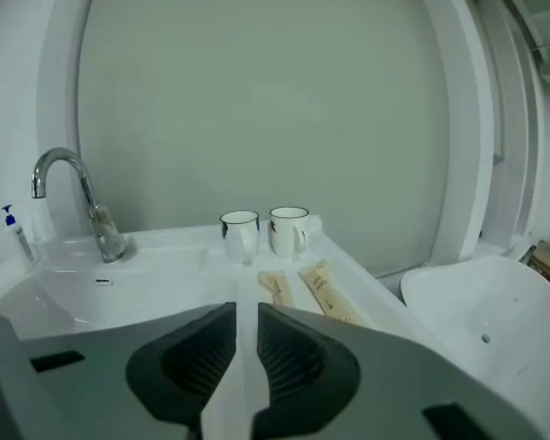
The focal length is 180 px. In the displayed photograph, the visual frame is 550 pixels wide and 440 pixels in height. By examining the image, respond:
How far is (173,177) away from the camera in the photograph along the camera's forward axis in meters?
0.463

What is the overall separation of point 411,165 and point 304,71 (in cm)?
54.3

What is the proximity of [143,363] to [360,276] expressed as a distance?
31.3cm

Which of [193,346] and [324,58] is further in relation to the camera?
[324,58]

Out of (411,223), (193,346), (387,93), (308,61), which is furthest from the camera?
(411,223)

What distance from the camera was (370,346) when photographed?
0.061 m

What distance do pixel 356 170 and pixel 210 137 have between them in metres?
0.485

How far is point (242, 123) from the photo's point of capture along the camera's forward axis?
1.502 ft

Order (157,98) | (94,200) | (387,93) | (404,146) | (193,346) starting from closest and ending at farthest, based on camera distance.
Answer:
(193,346), (94,200), (157,98), (387,93), (404,146)

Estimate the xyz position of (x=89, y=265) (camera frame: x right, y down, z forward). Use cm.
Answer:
(-43.0, 11.3, 27.5)

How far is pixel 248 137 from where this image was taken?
0.474m

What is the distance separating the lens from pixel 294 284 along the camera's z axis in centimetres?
29.2

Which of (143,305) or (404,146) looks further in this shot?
(404,146)

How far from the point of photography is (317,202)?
1.914 ft

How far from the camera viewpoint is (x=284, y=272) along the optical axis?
12.73 inches

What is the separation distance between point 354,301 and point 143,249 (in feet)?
1.455

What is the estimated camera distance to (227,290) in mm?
299

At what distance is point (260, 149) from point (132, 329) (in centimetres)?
50.7

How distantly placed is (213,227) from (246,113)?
1.095 feet

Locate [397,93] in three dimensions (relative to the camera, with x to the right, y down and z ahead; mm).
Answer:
(471, -459, 514)

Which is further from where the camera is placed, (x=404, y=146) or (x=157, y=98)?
(x=404, y=146)

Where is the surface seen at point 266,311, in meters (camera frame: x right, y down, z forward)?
(-0.004, 0.055, 0.099)

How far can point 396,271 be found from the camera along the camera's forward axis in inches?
31.37
